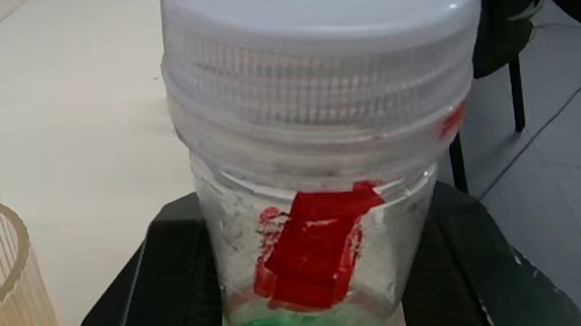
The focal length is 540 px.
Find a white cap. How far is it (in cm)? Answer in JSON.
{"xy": [291, 86], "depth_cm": 5.3}
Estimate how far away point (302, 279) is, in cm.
6.6
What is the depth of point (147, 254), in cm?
6.9
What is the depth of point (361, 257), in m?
0.066
